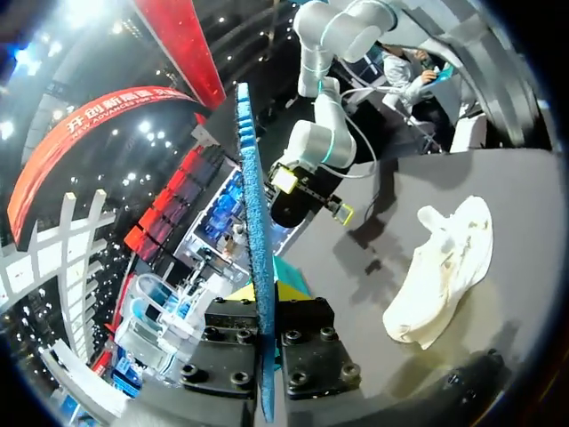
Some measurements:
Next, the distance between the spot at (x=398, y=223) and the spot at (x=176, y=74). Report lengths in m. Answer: Looks like 5.60m.
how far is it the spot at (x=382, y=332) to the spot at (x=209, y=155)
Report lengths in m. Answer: 6.92m or so.
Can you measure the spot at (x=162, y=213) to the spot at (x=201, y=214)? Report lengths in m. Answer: Just about 1.55m.
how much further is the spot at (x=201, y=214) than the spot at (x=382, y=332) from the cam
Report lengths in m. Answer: By about 6.05m.
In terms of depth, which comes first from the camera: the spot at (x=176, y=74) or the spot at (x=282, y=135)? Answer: It looks like the spot at (x=282, y=135) is nearer.
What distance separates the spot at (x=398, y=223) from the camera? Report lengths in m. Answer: Close to 0.43m.
